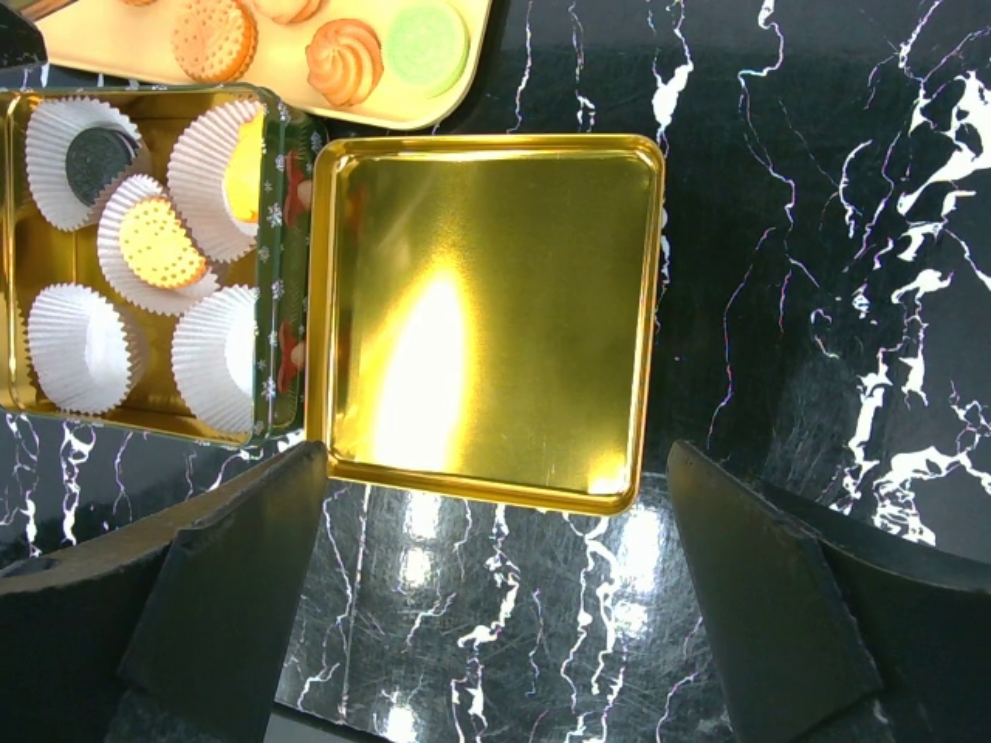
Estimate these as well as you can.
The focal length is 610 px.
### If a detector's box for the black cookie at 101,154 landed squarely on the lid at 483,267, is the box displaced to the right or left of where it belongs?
right

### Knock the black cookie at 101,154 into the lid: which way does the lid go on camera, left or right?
right

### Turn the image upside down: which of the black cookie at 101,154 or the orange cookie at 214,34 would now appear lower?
the orange cookie

